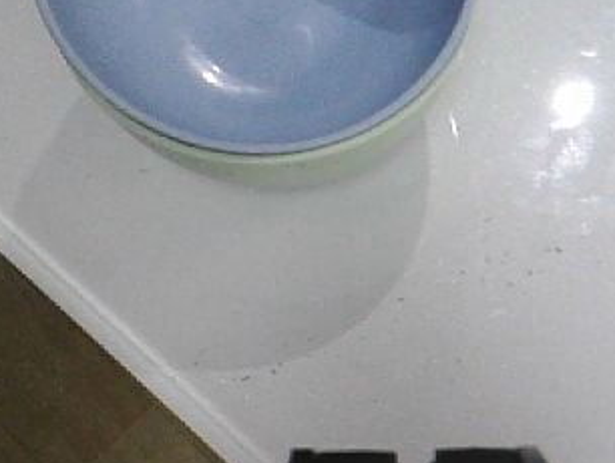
is the camera less than 6 inches away from the surface at <274, 49>
A) No
B) Yes
A) No
Give the 3D distance separating the surface at <212, 135> and the surface at <354, 166>.
A) 2.0 inches
B) 4.1 inches
A) 2.0 inches
What's the spatial distance between the surface at <575, 220> and the surface at <274, 49>?
A) 3.0 inches
B) 1.8 inches
C) 4.9 inches
C) 4.9 inches
What's the as-the-crow-flies distance from the surface at <457, 11> to the surface at <513, 129>?
A) 2.6 inches
B) 3.6 inches
A) 2.6 inches
